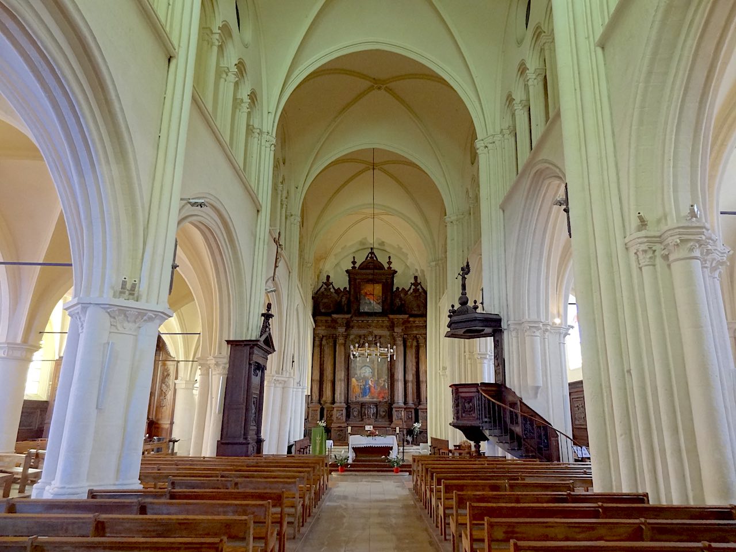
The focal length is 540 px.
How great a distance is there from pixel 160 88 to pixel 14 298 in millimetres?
9523

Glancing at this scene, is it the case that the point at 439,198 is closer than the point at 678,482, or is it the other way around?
the point at 678,482

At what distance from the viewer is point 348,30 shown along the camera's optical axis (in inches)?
609

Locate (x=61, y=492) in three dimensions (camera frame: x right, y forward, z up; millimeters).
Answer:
(-3402, 6023, -2405)

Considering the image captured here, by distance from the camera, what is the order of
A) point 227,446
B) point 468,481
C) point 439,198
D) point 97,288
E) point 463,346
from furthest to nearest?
point 439,198 > point 463,346 > point 227,446 > point 97,288 > point 468,481

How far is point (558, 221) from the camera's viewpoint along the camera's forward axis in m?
12.6

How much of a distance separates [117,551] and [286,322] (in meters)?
16.9

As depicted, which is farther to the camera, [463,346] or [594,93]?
[463,346]

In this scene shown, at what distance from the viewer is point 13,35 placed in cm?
568

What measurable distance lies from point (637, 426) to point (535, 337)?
6.17m

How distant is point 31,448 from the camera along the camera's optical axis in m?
14.5

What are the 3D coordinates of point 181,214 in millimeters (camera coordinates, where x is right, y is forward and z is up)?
(-3136, 9141, 1033)

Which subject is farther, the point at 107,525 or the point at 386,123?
the point at 386,123

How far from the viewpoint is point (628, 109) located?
6.97m

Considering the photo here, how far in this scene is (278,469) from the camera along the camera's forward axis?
7.27 m

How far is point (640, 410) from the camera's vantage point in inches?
244

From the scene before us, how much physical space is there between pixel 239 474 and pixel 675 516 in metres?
4.39

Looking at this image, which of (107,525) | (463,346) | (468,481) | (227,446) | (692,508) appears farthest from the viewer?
(463,346)

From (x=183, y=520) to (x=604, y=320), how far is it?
5.52m

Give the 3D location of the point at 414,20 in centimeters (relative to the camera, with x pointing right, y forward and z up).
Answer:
(131, 1534, 723)

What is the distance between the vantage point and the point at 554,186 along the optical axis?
37.3ft

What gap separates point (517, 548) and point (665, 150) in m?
5.73

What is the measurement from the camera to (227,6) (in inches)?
467
